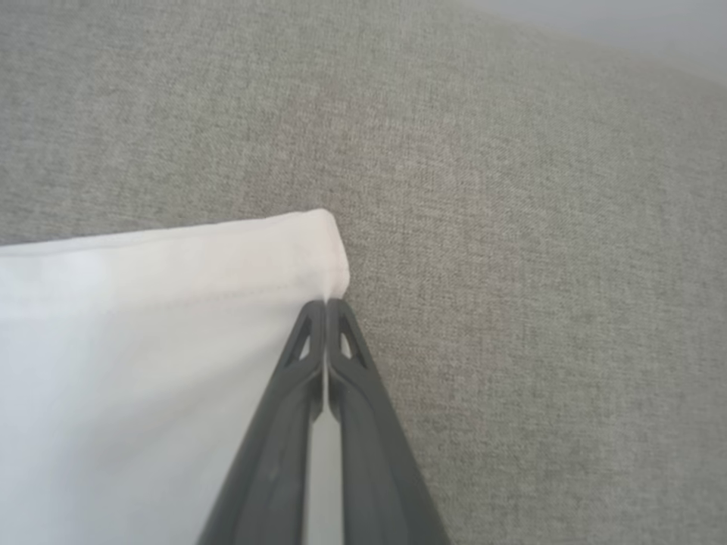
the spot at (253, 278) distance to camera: 4.1 inches
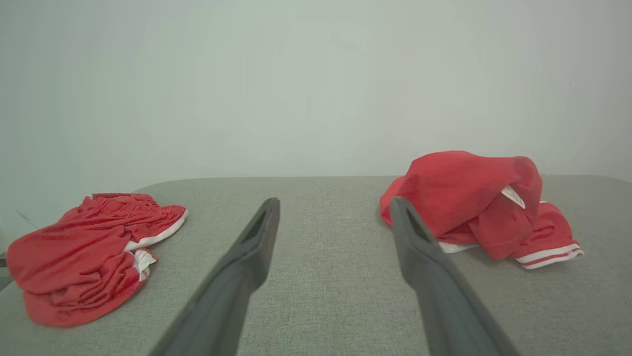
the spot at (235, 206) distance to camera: 16.7 inches
